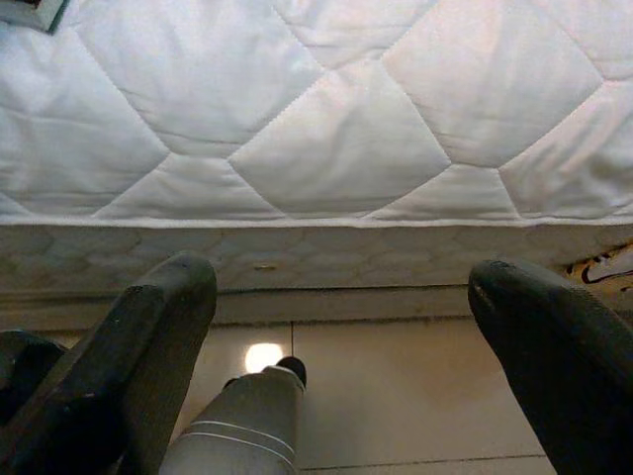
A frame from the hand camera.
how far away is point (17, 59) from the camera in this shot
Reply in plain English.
The range from the camera to point (17, 59) is 222 millimeters.
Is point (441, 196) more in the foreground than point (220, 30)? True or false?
false
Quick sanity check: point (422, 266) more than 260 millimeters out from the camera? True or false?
true
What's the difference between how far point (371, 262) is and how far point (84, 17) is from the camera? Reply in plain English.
The extra depth of point (371, 262) over point (84, 17) is 191 millimeters.
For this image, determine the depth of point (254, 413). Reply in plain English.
The depth of point (254, 413) is 235 millimeters.
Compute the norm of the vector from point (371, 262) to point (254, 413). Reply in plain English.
Point (371, 262) and point (254, 413) are 218 millimeters apart.
